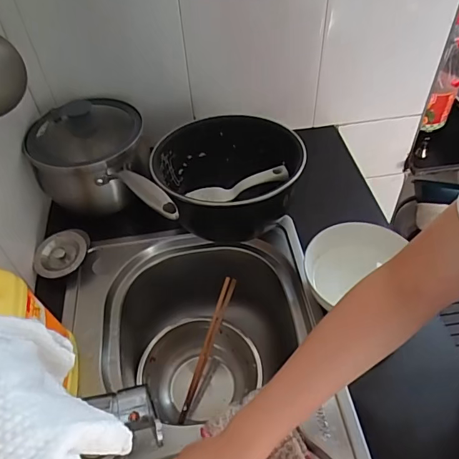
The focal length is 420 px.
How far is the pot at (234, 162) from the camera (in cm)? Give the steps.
Opposite edges: (149, 163), (306, 163)
Physical span ~ 25.7 cm
Span in the image = 306 - 149 = 157 px
Depth = focal length * physical span / span in the image = 420 * 25.7 / 157 = 68.8 cm
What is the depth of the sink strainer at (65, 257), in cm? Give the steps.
Opposite edges: (34, 253), (87, 252)
Physical span ~ 8.3 cm
Span in the image = sqrt((87 - 34)**2 + (253 - 252)**2) = 53 px
Depth = focal length * physical span / span in the image = 420 * 8.3 / 53 = 65.8 cm
